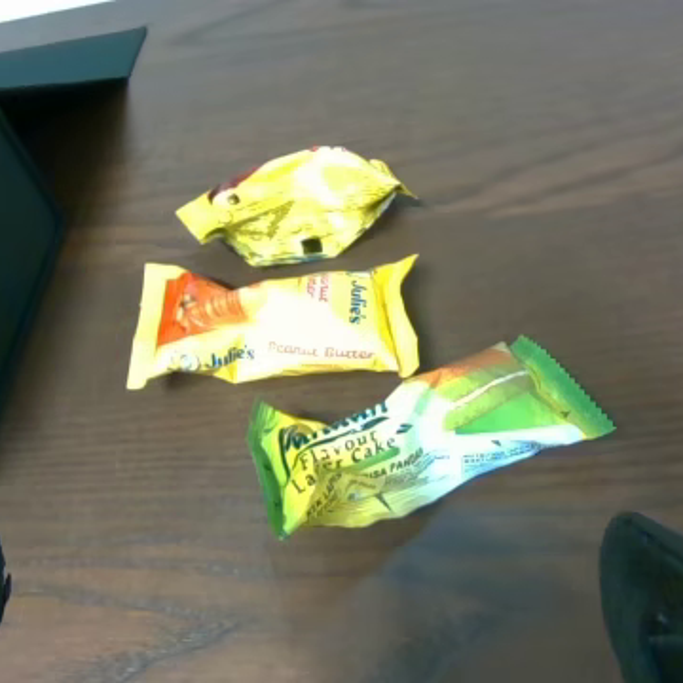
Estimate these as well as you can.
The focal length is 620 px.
Prompt: Estimate how much forward motion is left before the fingertips draw level with the green packet at [477, 414]. Reply in plain English.
Response: 0.108 meters from the fingertips.

Prompt: Where is the green packet at [477, 414] left-right relative to the gripper fingers, and how far? Reply in plain English.
Response: Around 0.062 meters right.

Prompt: Which way, and how far, should the hand shift sideways to be centered on the yellow snack packet at [312, 323]? Reply in plain English.
Response: I'd say 0.007 meters right.

Prompt: In the direction the gripper is pointing, how far off is the yellow snack packet at [312, 323]? Reply in plain English.
Response: Something like 0.160 meters.

